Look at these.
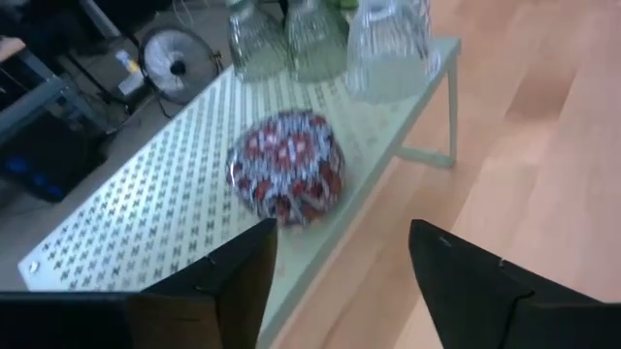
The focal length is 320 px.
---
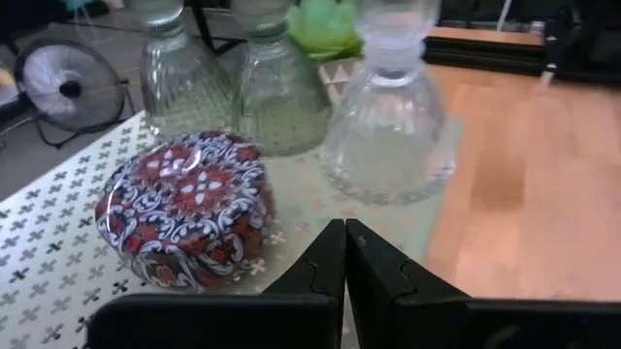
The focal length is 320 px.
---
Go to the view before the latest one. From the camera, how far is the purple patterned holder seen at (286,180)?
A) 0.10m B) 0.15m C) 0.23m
B

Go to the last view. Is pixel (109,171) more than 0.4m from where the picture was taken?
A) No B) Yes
A

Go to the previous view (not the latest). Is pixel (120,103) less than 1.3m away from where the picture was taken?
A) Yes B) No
B

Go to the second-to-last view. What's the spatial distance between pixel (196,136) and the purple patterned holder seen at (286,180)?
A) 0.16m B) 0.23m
A

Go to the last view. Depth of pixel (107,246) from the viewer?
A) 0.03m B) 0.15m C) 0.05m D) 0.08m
B

